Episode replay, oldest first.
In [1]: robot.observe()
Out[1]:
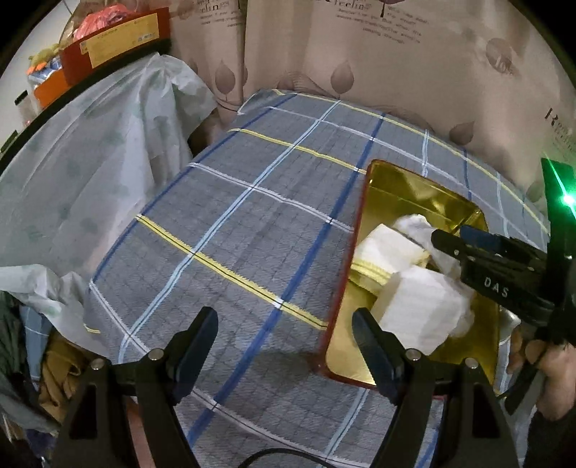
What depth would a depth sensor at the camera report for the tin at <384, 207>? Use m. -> Approximately 0.253 metres
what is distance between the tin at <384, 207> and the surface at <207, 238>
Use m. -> Approximately 0.213 metres
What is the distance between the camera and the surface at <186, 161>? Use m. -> Approximately 0.702 metres
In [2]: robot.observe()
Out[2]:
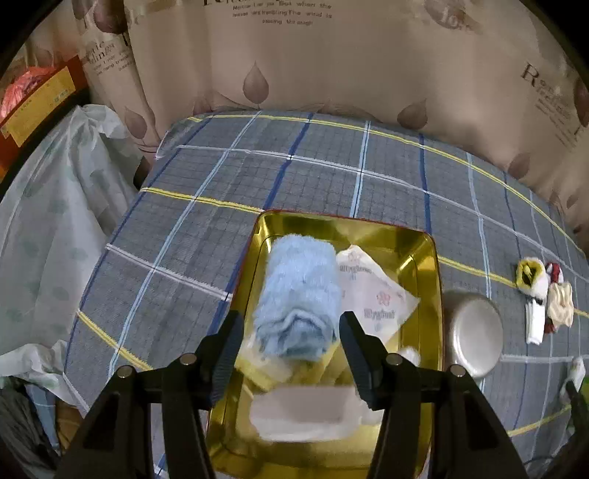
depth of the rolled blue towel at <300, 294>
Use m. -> Approximately 0.155 metres
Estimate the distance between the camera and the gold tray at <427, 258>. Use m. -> Approximately 0.195 metres
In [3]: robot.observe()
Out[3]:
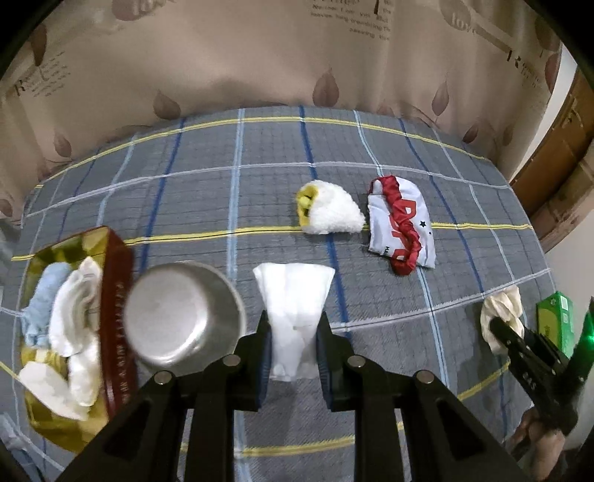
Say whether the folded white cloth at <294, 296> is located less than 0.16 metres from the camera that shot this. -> Yes
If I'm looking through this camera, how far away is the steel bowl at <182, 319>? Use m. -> Approximately 0.154 metres
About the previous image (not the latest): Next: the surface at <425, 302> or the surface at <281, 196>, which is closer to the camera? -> The surface at <425, 302>
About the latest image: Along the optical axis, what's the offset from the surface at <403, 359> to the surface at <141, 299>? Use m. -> Approximately -0.029 metres
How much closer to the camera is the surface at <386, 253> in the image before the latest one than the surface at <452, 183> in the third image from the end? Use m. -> 0.059 metres
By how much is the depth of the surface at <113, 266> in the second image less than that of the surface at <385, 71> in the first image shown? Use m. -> 0.068 metres
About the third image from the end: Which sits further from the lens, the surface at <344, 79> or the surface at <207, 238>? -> The surface at <344, 79>
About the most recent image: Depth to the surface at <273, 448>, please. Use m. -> Approximately 0.141 metres
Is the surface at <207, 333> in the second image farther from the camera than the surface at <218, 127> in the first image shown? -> No
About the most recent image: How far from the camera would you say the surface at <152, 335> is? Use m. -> Approximately 0.145 metres
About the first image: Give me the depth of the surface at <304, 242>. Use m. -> Approximately 0.226 metres
